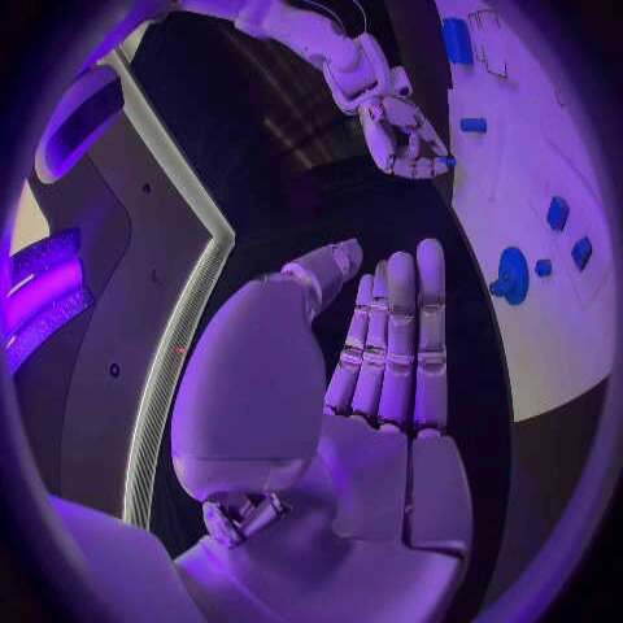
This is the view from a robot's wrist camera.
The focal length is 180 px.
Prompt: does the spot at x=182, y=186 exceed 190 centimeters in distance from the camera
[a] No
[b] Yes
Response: a

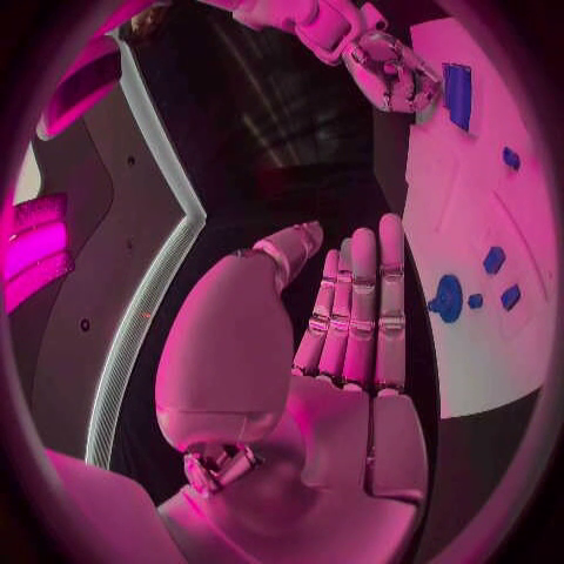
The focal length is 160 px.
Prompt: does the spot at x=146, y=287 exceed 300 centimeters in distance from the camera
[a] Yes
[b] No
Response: b

